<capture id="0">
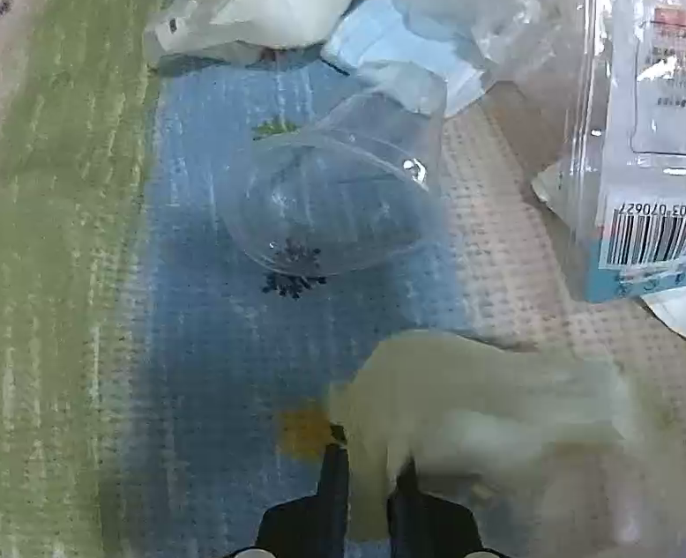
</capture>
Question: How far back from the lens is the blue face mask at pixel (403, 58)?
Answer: 22.3 cm.

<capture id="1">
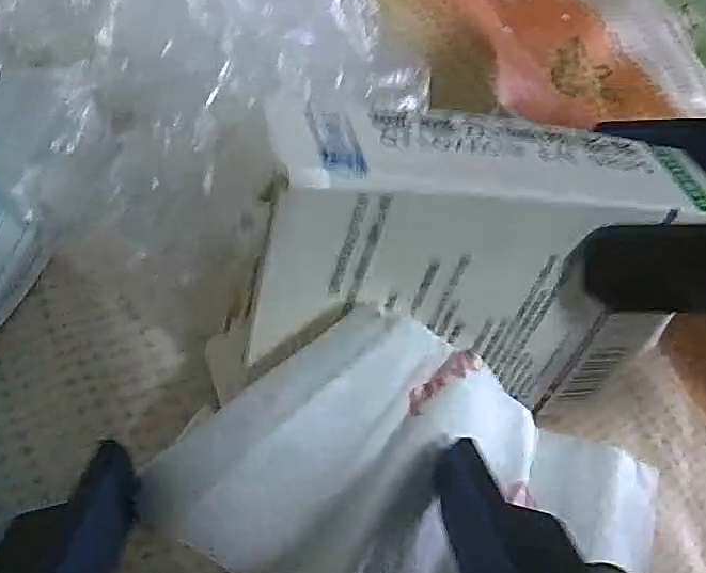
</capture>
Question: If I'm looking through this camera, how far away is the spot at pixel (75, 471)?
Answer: 12.7 cm.

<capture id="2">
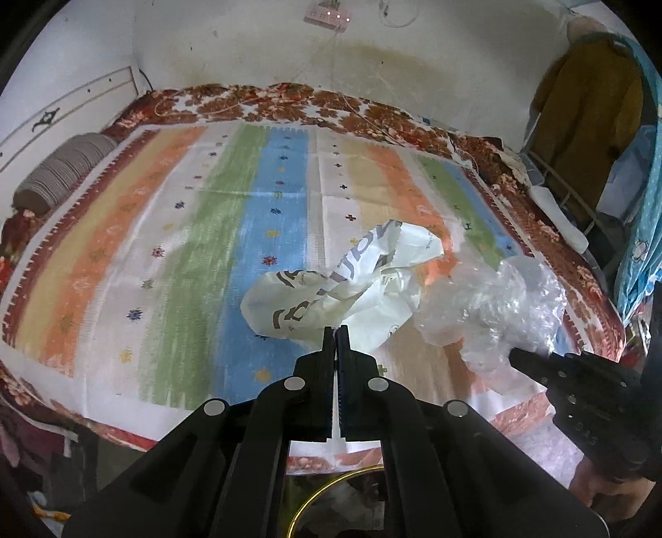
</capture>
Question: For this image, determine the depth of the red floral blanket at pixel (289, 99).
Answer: 88.4 cm.

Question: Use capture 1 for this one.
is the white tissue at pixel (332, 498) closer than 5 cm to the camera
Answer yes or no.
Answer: No.

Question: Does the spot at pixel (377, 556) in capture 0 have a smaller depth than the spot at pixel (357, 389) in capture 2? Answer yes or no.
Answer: No.

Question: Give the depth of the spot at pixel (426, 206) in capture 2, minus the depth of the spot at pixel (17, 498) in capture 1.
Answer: 45.3 cm.

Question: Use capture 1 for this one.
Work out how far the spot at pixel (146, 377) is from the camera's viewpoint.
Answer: 14.3 cm.

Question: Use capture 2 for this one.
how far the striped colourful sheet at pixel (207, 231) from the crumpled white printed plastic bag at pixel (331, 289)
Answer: 33.3 cm.

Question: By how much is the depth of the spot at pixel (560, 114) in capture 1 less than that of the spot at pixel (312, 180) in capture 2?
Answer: 29.7 cm.

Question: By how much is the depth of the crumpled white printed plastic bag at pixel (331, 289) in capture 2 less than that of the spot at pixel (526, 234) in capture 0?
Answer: 4.8 cm.

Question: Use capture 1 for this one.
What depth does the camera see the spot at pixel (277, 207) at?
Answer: 9.6 cm.

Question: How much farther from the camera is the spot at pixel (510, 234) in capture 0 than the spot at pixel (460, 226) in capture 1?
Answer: 8.0 cm.

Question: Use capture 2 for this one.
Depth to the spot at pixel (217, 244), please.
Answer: 37.3 cm.

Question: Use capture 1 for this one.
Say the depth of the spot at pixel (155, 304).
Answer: 15.0 cm.

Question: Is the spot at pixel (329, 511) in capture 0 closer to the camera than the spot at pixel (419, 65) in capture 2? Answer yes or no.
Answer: Yes.

